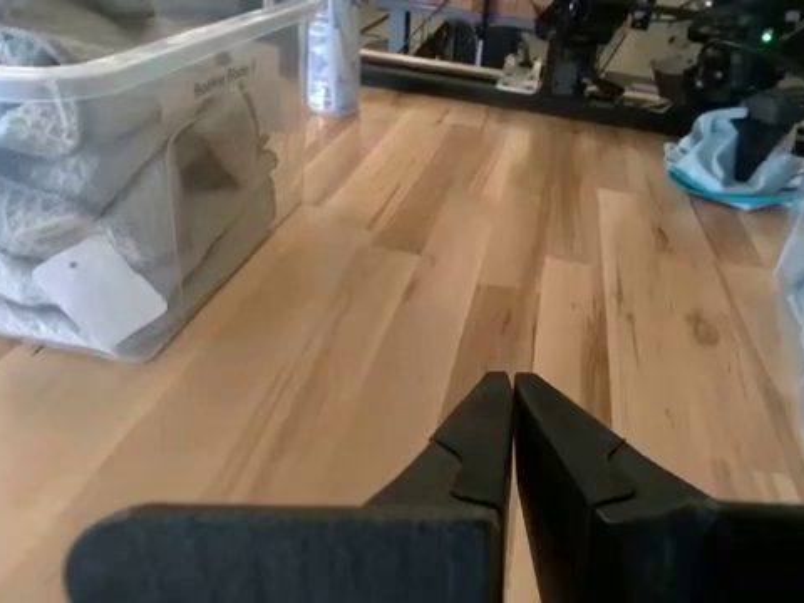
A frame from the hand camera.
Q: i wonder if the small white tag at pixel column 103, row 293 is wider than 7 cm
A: no
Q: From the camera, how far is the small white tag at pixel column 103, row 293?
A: About 26.0 cm from the camera.
